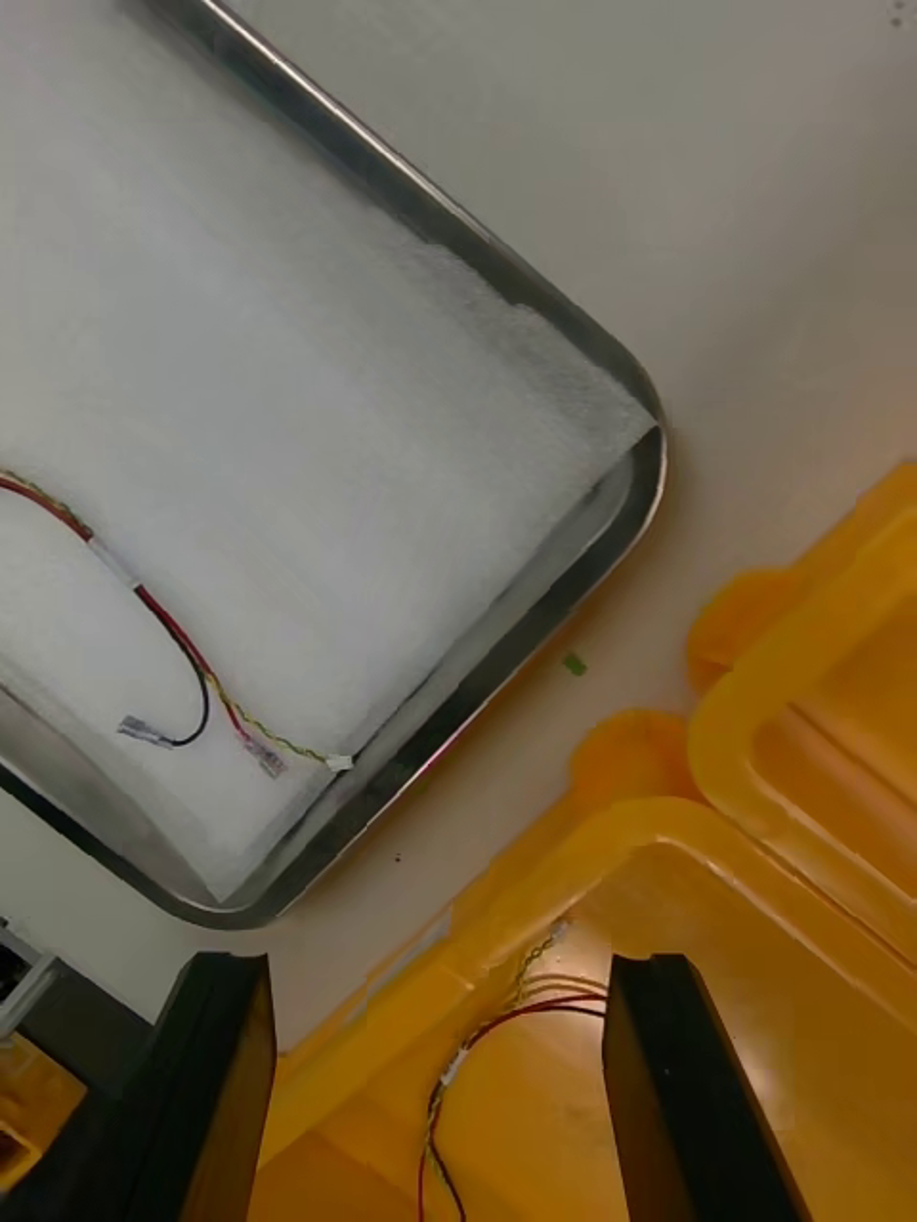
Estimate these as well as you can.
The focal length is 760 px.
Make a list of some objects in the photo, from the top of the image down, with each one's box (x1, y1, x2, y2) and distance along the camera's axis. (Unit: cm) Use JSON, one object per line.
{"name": "white foam sheet", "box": [0, 0, 650, 895], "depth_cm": 23.8}
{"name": "metal tray", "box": [0, 0, 667, 928], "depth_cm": 28.6}
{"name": "yellow plastic bin", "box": [688, 464, 917, 962], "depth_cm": 24.1}
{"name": "wire harness", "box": [0, 468, 353, 779], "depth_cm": 27.9}
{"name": "small green scrap", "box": [562, 653, 588, 678], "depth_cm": 25.6}
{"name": "yellow plastic bin", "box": [250, 714, 917, 1222], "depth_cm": 27.9}
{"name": "wire harness", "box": [416, 918, 608, 1222], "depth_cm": 29.9}

